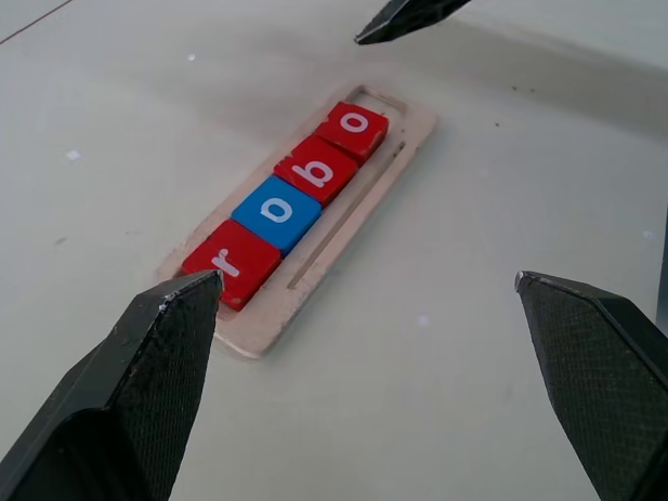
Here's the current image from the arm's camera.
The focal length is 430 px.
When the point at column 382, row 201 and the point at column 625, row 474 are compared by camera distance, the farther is the point at column 382, row 201.
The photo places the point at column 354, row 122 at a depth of 22.1 cm.
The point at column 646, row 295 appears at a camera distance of 19.1 cm.
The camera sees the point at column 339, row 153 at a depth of 21.0 cm.
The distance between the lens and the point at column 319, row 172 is 20.4 cm.
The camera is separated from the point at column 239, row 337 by 16.6 cm.
